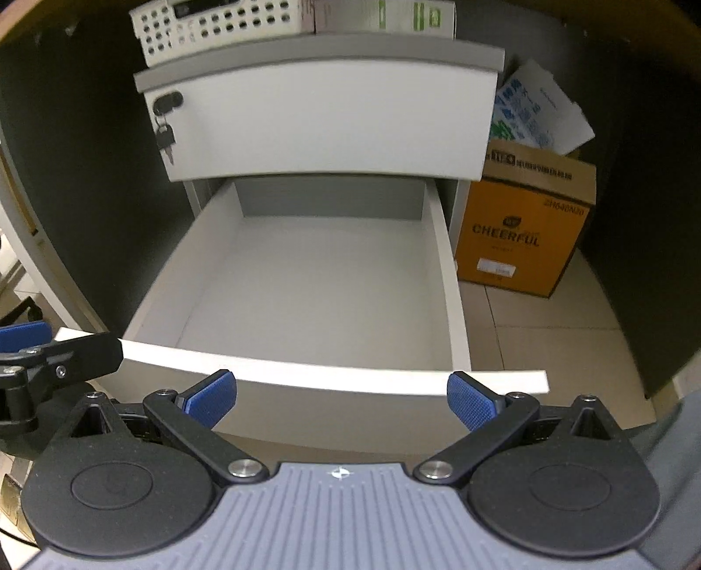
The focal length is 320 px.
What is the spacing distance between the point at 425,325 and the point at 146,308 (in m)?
0.317

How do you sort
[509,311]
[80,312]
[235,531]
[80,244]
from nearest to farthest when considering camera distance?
1. [235,531]
2. [80,244]
3. [80,312]
4. [509,311]

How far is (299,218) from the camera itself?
0.520 metres

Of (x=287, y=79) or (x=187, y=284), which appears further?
(x=187, y=284)

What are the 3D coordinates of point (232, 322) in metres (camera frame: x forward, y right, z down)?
(0.386, -0.135, 0.034)

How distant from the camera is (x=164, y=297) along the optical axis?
13.39 inches

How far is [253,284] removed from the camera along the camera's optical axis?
1.395ft

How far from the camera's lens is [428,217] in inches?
16.53

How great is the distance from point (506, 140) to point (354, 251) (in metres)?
0.470

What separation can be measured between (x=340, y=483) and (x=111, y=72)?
683 mm

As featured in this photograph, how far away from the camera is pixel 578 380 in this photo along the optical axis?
24.40 inches

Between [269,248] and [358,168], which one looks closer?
[358,168]

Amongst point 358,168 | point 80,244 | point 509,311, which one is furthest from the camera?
point 509,311

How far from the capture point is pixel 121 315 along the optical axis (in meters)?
0.530

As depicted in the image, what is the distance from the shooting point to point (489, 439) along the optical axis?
6.4 centimetres

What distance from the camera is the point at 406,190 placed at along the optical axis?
18.55 inches

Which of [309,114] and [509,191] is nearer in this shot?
[309,114]

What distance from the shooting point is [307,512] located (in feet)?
0.148

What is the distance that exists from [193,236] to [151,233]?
1.030 ft

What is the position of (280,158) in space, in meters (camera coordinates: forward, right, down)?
(0.356, -0.072, -0.160)

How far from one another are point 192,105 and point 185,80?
0.033 metres

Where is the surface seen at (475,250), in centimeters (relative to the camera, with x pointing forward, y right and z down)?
(76.4, 33.5, -11.1)

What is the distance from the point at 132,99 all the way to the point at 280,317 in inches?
21.24
